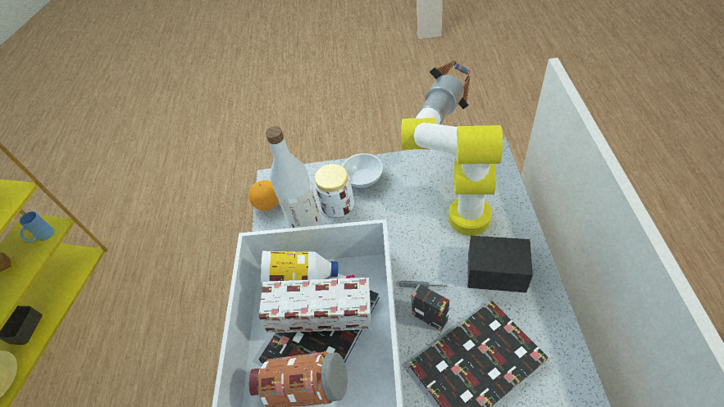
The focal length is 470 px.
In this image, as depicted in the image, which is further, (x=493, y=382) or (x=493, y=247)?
(x=493, y=247)

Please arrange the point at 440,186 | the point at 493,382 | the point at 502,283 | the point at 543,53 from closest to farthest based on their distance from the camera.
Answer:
1. the point at 493,382
2. the point at 502,283
3. the point at 440,186
4. the point at 543,53

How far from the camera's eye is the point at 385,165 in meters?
1.181

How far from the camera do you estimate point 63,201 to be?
2313 millimetres

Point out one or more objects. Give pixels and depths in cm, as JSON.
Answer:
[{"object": "box", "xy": [430, 307], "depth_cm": 84.5}, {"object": "jar", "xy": [302, 380], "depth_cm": 71.5}, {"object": "bottle", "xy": [292, 183], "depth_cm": 91.7}]

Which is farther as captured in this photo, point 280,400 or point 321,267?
point 321,267

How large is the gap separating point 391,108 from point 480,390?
185.9cm

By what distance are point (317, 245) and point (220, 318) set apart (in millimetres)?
1022

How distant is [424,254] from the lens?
1.006 metres

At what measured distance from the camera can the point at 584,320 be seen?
102.2 cm

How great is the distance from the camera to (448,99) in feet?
3.665

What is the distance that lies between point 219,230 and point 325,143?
68.0 centimetres

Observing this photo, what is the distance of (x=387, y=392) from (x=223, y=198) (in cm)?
158.2

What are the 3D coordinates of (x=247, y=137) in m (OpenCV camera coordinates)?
(-0.605, -0.350, 2.456)

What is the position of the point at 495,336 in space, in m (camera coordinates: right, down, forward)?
(0.248, 0.248, 0.861)

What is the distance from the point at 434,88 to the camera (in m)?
1.128

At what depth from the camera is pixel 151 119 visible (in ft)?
8.647

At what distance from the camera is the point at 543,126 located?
111.7 centimetres
